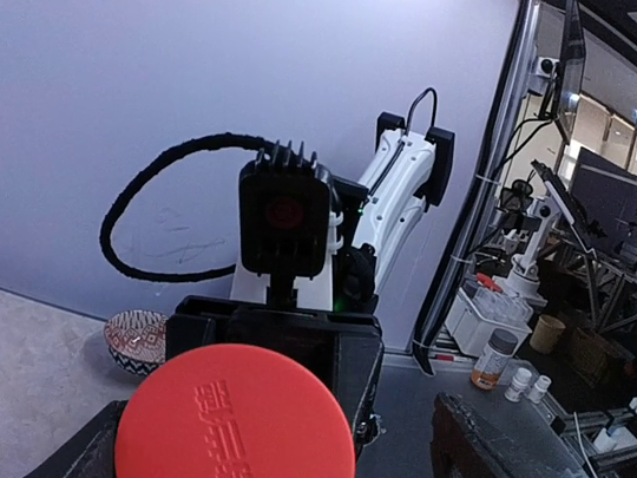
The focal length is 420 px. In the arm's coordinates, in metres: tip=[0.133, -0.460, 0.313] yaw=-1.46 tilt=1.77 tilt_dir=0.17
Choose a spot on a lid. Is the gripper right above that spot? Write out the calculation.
Lid: pixel (229, 421)
Going straight down, the gripper lands at: (285, 422)
Error right in the image ~ -0.014 m
Error up in the image ~ -0.010 m
Image right, in the arm's axes = (cos(yaw), sin(yaw)) = (cos(-1.46), sin(-1.46)) = (0.111, -0.994)
Image up, in the arm's axes = (-sin(yaw), cos(yaw)) = (0.994, 0.111)
Move = error right * image right + error up * image up = -0.014 * (0.111, -0.994) + (-0.010) * (0.994, 0.111) = (-0.011, 0.013) m
Target = tip + move = (0.133, -0.460) + (-0.011, 0.013) = (0.122, -0.447) m
Distance to move = sqrt((-0.011)**2 + 0.013**2) = 0.017 m
Lined up (within 0.02 m)? 0.017 < 0.02, so yes
